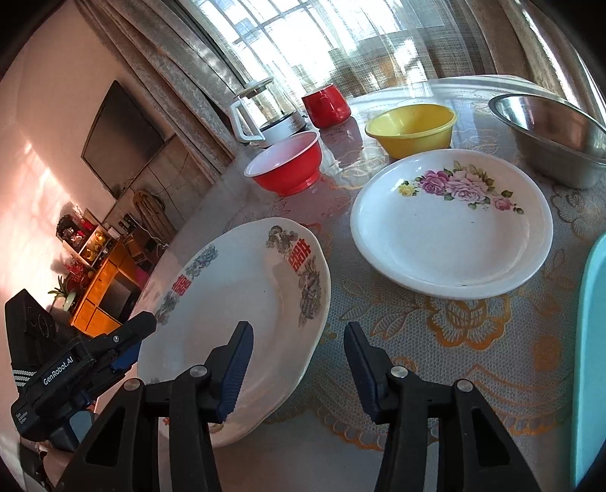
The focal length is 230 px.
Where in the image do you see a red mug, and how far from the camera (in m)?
[325, 101], 0.378 m

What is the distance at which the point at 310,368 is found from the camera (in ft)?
0.454

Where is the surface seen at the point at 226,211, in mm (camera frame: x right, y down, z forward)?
(-124, -91, 385)

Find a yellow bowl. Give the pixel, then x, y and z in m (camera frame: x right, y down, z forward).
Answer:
[412, 128], at (0.155, -0.184, 0.248)

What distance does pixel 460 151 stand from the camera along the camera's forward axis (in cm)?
15.4

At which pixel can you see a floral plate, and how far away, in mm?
(450,226), 146 mm

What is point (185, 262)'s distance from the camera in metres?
0.347

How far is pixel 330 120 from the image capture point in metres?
0.409

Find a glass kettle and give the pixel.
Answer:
(264, 110)

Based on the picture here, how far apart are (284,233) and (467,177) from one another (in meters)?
0.173

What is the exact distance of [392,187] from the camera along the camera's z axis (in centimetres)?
18.7

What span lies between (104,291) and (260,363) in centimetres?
268.1

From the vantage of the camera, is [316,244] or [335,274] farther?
[335,274]

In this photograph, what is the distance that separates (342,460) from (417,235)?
0.158 meters

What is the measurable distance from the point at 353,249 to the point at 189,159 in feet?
4.590

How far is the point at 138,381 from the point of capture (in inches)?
2.50

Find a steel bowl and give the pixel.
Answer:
(557, 128)

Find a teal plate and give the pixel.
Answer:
(591, 359)

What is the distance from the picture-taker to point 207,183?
1337 millimetres

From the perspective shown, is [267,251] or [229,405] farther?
[267,251]

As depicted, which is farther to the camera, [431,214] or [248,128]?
[248,128]

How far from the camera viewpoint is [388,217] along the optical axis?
0.574 feet

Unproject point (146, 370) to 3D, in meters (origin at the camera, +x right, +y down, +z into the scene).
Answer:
(-0.138, 0.096, 0.162)
